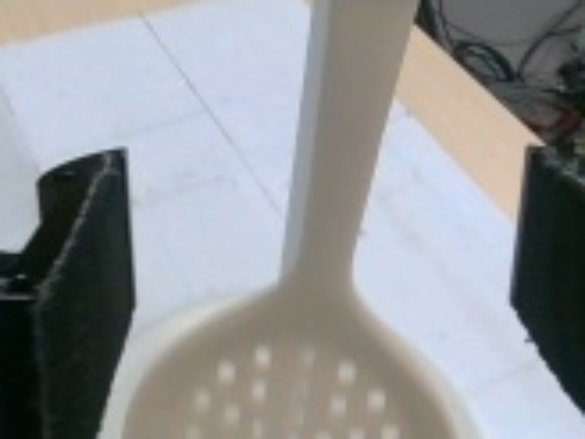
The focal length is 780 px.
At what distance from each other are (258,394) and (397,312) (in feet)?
0.74

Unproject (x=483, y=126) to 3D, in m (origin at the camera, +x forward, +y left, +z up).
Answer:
(0.571, -0.138, 0.068)

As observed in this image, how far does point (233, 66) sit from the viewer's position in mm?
587

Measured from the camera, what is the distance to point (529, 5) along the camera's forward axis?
1.89m

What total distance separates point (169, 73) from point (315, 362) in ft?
1.28

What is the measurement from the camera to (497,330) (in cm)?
44.8

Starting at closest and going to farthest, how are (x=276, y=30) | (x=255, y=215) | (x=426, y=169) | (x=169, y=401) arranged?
(x=169, y=401) → (x=255, y=215) → (x=426, y=169) → (x=276, y=30)

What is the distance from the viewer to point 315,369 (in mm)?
231

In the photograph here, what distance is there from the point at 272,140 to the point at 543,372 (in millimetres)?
228

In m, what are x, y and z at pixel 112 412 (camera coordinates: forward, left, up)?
(0.382, 0.089, -0.094)

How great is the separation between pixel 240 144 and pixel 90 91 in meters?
0.12

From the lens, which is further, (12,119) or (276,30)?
(276,30)

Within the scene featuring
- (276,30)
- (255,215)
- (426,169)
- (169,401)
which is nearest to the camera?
(169,401)

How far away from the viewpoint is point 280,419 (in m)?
0.24

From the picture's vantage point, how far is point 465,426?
393 mm

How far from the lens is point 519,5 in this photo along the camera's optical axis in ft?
6.21

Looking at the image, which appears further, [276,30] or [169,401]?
[276,30]

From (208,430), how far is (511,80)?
158.6 centimetres

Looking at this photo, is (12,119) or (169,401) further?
(12,119)

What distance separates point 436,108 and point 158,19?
0.23 m

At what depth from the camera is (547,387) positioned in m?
0.43

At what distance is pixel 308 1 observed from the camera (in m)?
0.66

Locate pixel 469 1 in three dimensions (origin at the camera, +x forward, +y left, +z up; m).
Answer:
(1.888, -0.427, 0.531)
